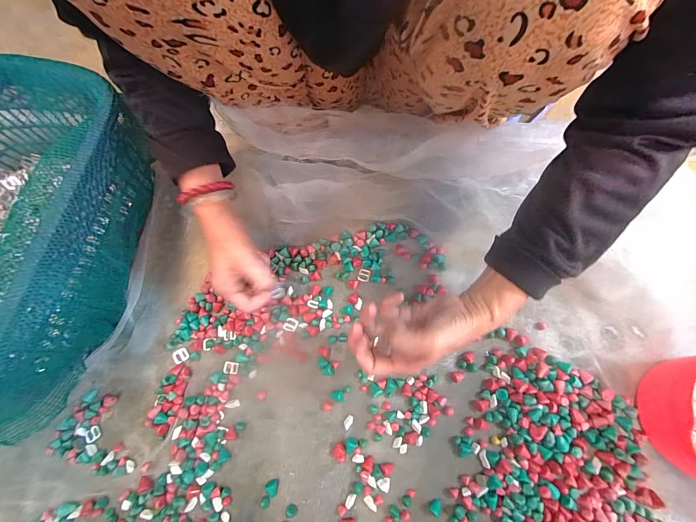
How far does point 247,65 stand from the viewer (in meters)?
0.223

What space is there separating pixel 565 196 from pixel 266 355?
37.7 cm

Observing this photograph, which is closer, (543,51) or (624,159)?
(543,51)

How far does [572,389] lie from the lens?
37.7cm

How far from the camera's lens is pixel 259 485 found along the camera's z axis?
36.4 centimetres

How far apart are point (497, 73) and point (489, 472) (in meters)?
0.408

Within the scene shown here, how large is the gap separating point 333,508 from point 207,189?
0.388 m

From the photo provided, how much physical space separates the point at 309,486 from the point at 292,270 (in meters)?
0.269

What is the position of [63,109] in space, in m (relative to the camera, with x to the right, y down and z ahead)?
(-0.413, -0.220, 0.444)

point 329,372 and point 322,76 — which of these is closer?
point 322,76

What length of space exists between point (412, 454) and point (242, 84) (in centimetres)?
44.2

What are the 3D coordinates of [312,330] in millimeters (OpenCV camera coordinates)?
(-48, 93, 412)

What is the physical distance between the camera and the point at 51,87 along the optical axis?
0.408 metres

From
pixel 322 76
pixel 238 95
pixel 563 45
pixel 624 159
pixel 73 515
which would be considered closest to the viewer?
pixel 563 45

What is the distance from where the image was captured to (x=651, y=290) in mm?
406

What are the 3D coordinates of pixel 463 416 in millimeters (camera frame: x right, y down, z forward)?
(146, 196, 386)

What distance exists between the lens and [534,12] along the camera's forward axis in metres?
0.125

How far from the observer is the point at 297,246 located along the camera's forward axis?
45.2 centimetres

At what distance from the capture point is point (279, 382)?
1.318ft

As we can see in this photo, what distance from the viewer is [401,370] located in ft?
0.950

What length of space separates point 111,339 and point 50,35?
1.050 metres

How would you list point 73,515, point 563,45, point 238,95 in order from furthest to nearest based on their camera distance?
point 73,515
point 238,95
point 563,45

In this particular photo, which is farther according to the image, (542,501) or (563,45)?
(542,501)
